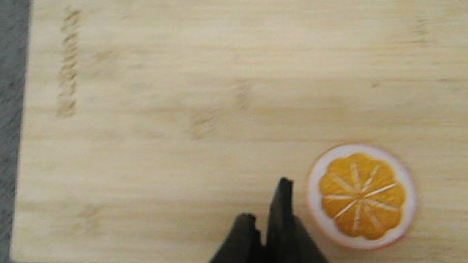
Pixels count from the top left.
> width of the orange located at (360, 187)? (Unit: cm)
Approx. 5.7cm.
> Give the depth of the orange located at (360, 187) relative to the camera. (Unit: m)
Approx. 0.271m.
